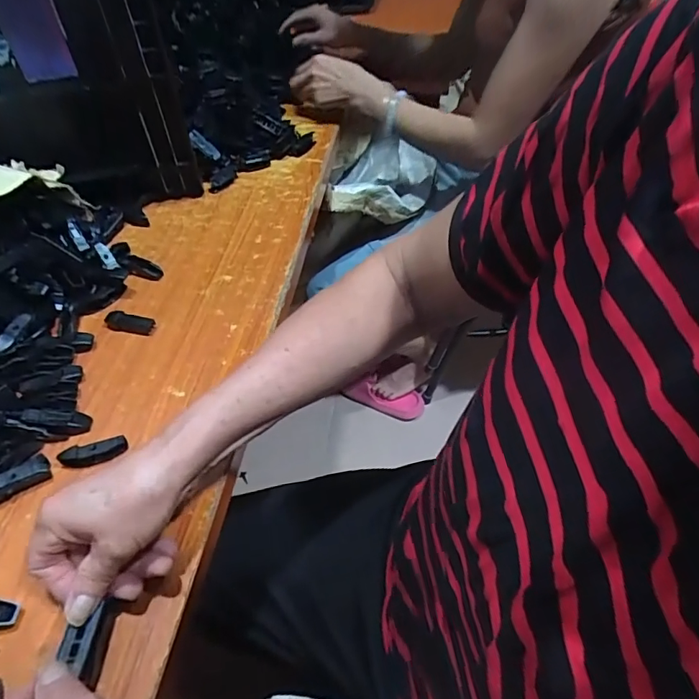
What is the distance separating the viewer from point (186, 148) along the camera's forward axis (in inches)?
25.27

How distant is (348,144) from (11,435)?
74.1cm

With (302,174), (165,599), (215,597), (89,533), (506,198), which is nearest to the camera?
(506,198)

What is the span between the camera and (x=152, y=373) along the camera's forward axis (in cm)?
47.5

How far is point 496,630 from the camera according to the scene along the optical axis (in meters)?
0.247

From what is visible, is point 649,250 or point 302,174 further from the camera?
point 302,174

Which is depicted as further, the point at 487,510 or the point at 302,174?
the point at 302,174

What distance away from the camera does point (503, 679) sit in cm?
23.1

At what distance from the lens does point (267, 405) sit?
0.350 m

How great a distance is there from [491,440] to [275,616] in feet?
1.122

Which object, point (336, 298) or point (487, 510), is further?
point (336, 298)

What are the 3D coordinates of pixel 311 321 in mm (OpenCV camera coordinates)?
(-29, -21, 370)

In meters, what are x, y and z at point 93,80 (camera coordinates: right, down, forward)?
(-0.271, -0.286, 0.520)

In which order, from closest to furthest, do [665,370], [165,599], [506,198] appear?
1. [665,370]
2. [506,198]
3. [165,599]

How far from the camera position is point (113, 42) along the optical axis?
495 millimetres

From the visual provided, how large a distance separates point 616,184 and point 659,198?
0.80 inches

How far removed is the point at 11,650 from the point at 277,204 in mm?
519

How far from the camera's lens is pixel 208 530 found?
0.379 meters

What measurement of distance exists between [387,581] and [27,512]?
0.990 ft

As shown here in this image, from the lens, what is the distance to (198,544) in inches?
14.63

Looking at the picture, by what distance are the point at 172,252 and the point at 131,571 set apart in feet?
1.225

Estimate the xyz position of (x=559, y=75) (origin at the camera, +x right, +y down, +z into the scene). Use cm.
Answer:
(26.4, -34.5, 61.7)

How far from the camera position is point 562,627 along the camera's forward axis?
0.705ft
